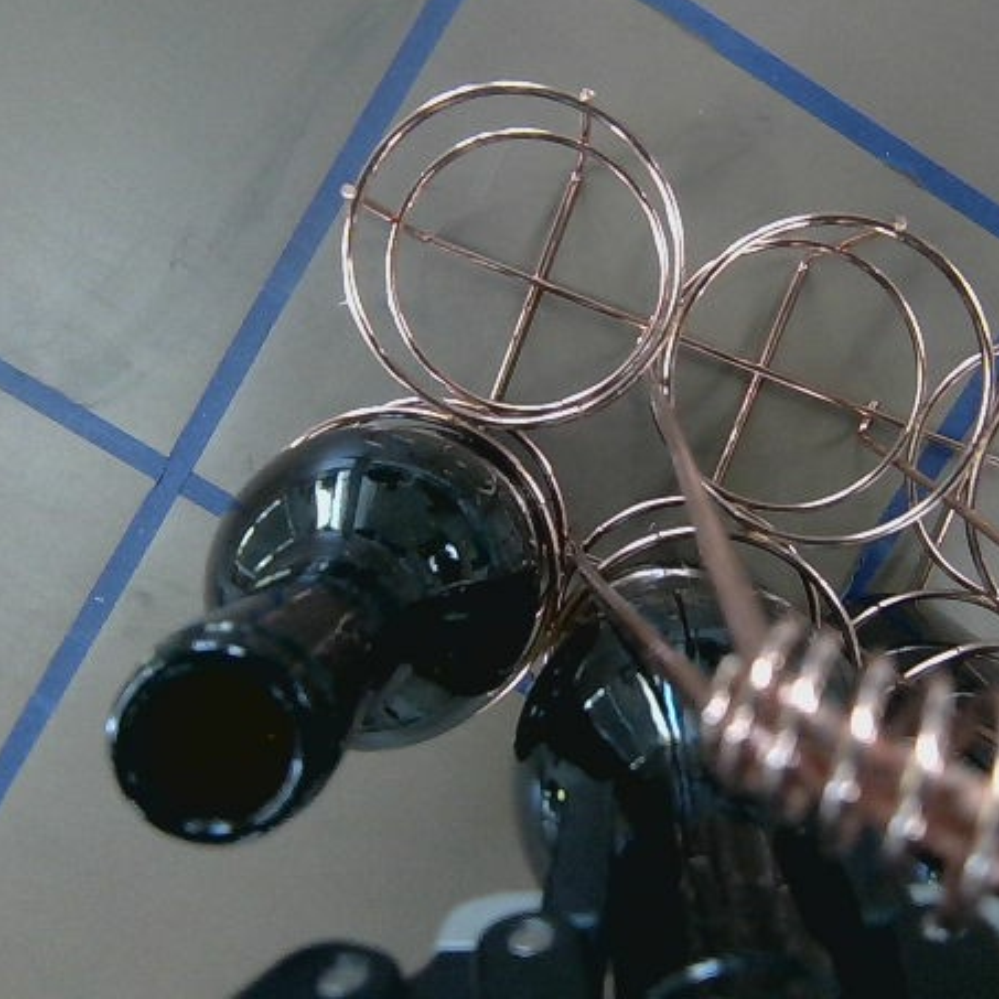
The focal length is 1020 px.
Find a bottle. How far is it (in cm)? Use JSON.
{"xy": [387, 574], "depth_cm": 19.4}
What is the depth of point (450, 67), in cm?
35.9
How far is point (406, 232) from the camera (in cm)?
36.6
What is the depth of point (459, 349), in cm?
37.3
